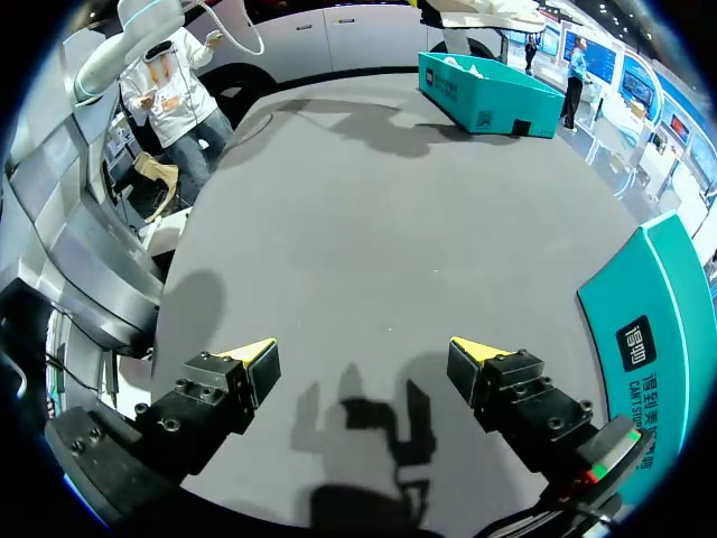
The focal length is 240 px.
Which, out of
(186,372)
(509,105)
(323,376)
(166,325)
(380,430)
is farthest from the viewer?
(509,105)

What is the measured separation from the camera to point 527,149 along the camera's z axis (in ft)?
1.335

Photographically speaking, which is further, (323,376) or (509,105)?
(509,105)

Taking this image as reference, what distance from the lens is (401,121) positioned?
491 millimetres

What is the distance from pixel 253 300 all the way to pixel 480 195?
0.358m

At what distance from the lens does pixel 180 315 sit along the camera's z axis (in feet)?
0.870

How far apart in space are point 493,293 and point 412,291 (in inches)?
3.82

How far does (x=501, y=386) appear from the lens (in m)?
0.061

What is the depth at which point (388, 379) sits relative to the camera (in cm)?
20.9

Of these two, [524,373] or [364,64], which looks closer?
[524,373]

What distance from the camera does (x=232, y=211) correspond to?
0.372 metres

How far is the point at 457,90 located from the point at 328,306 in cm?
53.8

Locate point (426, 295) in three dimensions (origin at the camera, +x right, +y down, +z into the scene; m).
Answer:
(0.069, 0.041, 0.254)

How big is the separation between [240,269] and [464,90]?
0.561 m

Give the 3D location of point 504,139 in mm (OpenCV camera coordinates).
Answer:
(328, -274, 431)

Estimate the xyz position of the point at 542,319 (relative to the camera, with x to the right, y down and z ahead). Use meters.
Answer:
(0.212, 0.074, 0.215)

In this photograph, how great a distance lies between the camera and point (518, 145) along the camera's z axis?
417 mm

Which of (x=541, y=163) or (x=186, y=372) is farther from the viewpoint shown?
(x=541, y=163)

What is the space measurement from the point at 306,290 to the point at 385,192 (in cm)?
18.9

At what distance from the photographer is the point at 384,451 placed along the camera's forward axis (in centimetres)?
16.7

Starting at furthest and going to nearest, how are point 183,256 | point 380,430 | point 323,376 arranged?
point 183,256 > point 323,376 > point 380,430

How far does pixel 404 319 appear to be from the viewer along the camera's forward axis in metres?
0.242

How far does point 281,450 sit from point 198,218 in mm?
417
